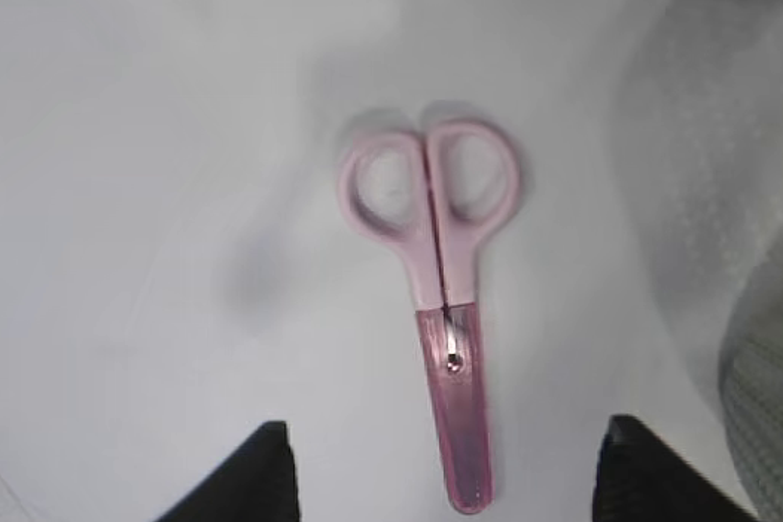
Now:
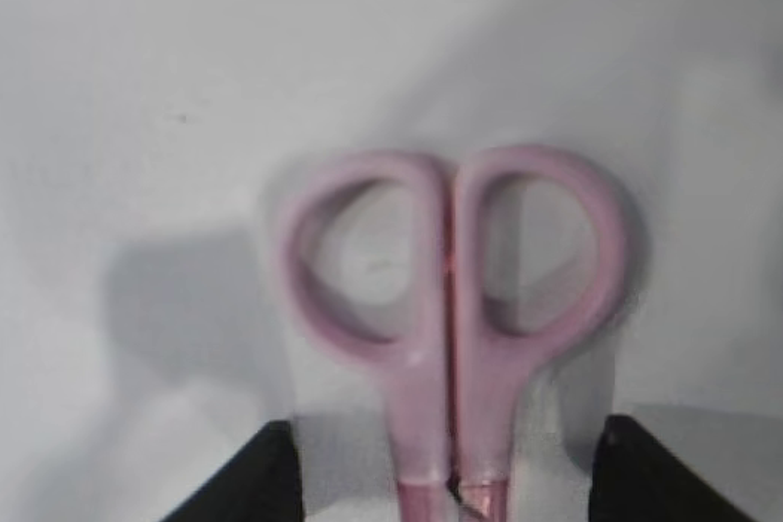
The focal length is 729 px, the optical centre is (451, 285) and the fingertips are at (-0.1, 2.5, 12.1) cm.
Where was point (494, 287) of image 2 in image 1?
[454, 200]
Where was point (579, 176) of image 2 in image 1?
[492, 133]
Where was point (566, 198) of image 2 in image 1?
[486, 147]
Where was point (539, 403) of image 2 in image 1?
[488, 263]
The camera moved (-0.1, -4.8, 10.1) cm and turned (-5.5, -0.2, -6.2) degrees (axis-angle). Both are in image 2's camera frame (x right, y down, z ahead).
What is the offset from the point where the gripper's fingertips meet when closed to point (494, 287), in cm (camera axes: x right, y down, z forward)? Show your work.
Same point in image 1: (454, 200)
Lens distortion: small
With the camera's turn undone = (454, 200) rotated by (5.5, 0.2, 6.2) degrees = (470, 129)
Disparity in y = 129 − 287 = -158 px
Pixels from centre = 129 − 285 = -156 px
Depth = (focal length × move down − pixels from centre × move ahead) / disparity = (729 × (-4.8) − (-156) × 10.1) / (-158) = (-3499.2 − (-1575.6)) / (-158) = -1923.6 / (-158) = 12.2 cm
Right of the camera = (x − centre x) × depth / focal length = (494 − 451) × 12.2 / 729 = 0.7 cm
Down from the camera = (y − centre y) × depth / focal length = (287 − 285) × 12.2 / 729 = 0.0 cm
Offset = (right, down, depth) − fingertips = (0.7, 0.0, 12.2) − (-0.1, 2.5, 12.1) = (0.8, -2.5, 0.1) cm
Would the fingertips close on that exact spot? no
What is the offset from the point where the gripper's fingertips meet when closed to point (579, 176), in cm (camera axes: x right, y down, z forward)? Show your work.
Same point in image 1: (492, 133)
Lens distortion: small
With the camera's turn undone = (492, 133) rotated by (5.5, 0.2, 6.2) degrees = (516, 64)
Disparity in y = 64 − 176 = -112 px
Pixels from centre = 64 − 285 = -221 px
Depth = (focal length × move down − pixels from centre × move ahead) / disparity = (729 × (-4.8) − (-221) × 10.1) / (-112) = (-3499.2 − (-2232.1)) / (-112) = -1267.1 / (-112) = 11.3 cm
Right of the camera = (x − centre x) × depth / focal length = (579 − 451) × 11.3 / 729 = 2.0 cm
Down from the camera = (y − centre y) × depth / focal length = (176 − 285) × 11.3 / 729 = -1.7 cm
Offset = (right, down, depth) − fingertips = (2.0, -1.7, 11.3) − (-0.1, 2.5, 12.1) = (2.1, -4.2, -0.8) cm
Would the fingertips close on that exact spot? no
